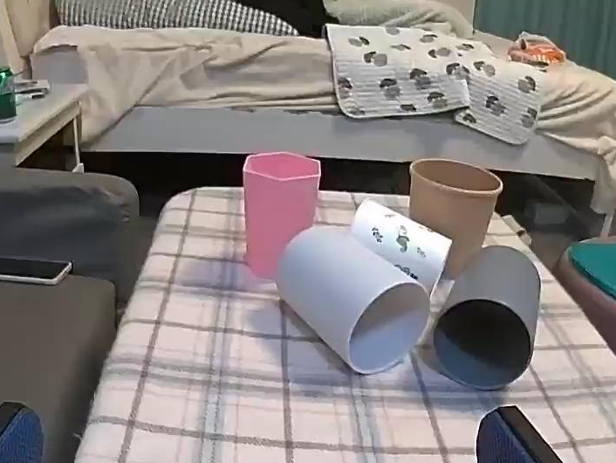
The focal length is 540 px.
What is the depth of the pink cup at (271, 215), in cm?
44.0
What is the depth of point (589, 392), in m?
0.33
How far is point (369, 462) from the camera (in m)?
0.29
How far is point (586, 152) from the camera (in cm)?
152.2
